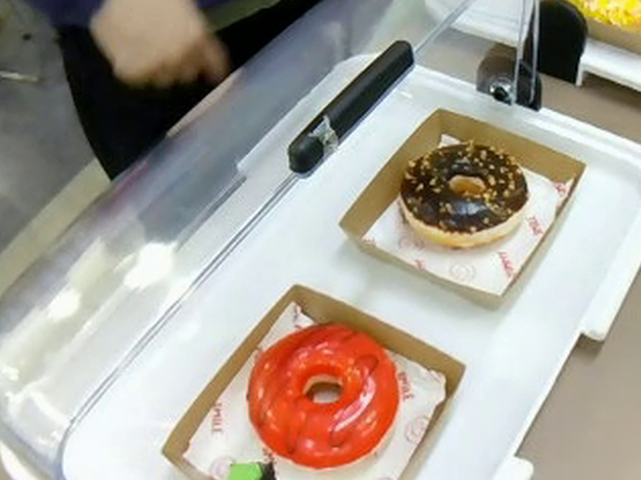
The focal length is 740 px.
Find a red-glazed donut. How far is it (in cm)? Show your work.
Location: (306, 430)
Edges: (248, 407), (397, 386)
Size in the image = sqrt((397 - 248)^2 + (407 - 386)^2) = 150 px
Actual size: about 8.9 cm
Distance = focal length * actual size / size in the image = 740 * 8.9 / 150 = 43.9 cm
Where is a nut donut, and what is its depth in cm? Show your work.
Location: (462, 194)
Edges: (401, 195), (528, 195)
Size in the image = 528 - 401 = 127 px
Actual size: about 9.2 cm
Distance = focal length * actual size / size in the image = 740 * 9.2 / 127 = 53.6 cm
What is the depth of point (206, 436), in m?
0.433
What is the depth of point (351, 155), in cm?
59.6
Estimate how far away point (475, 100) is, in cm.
60.8
